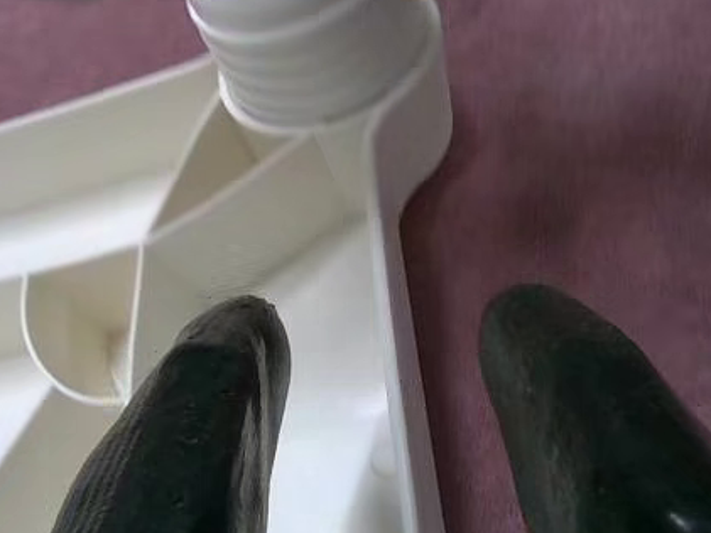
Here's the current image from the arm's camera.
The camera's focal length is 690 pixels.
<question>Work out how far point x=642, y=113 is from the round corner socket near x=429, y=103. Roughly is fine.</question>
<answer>64 millimeters</answer>
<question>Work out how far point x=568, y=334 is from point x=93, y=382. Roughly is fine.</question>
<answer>151 millimeters</answer>
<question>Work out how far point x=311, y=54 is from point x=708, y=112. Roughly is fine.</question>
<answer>114 millimeters</answer>
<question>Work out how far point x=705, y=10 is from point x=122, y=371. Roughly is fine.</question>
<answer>206 millimeters</answer>
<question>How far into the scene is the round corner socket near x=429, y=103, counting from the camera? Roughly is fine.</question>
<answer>188 millimeters</answer>
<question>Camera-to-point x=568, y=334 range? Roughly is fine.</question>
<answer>83 millimeters</answer>
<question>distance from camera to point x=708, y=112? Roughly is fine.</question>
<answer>195 millimeters</answer>
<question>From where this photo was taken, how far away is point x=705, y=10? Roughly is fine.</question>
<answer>215 millimeters</answer>
